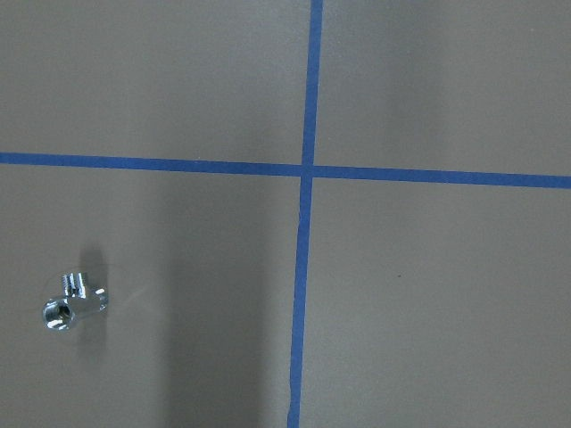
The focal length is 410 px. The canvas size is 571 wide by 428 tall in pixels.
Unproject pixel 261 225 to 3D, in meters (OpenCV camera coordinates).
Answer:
(-0.021, 0.011, 0.365)

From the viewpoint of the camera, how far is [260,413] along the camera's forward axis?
364 mm

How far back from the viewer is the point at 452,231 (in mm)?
356

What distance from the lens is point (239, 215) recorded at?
1.203ft

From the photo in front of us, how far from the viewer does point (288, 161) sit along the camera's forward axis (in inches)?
14.35

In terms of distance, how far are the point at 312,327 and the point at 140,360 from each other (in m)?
0.16

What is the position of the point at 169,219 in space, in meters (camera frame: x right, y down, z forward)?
(-0.105, 0.007, 0.370)

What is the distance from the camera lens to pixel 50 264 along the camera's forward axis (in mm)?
376

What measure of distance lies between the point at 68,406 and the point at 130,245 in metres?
0.16

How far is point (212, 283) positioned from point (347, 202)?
139 millimetres

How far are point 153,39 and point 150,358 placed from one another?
28.8 centimetres

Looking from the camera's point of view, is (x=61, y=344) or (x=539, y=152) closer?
(x=539, y=152)

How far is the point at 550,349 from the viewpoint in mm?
350

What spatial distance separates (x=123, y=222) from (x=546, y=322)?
0.38 metres

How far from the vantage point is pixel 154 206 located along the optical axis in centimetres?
37.1

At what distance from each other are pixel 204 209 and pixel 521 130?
28.4 cm

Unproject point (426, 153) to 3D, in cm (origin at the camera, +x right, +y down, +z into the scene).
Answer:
(12.3, -5.1, 35.8)

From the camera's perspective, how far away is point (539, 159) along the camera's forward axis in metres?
0.35

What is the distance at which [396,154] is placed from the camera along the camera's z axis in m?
0.36
